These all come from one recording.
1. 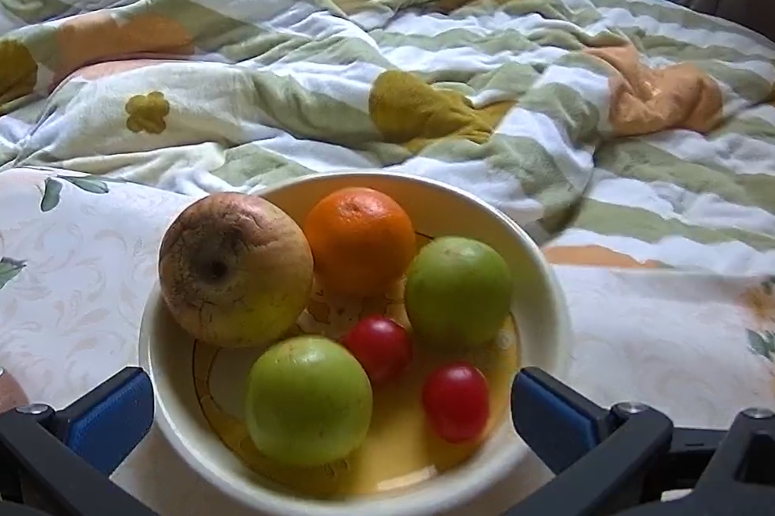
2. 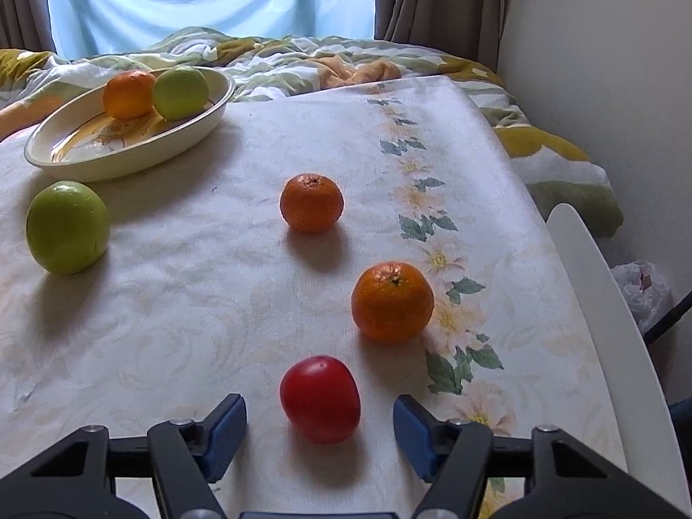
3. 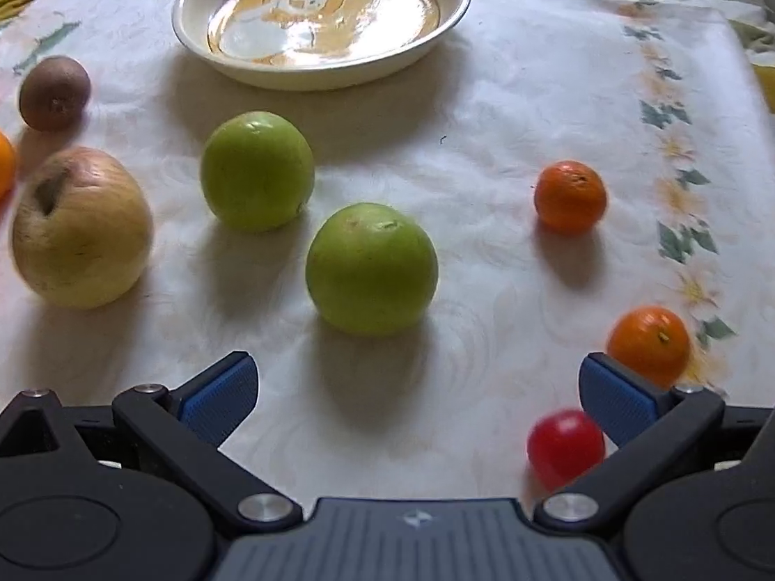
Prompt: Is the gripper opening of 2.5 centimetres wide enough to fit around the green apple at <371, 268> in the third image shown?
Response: no

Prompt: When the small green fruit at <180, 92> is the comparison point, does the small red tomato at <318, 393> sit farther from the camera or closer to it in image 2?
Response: closer

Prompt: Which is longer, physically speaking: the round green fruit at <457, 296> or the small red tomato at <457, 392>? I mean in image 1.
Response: the round green fruit

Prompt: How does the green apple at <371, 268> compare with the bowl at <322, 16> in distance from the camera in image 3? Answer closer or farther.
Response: closer

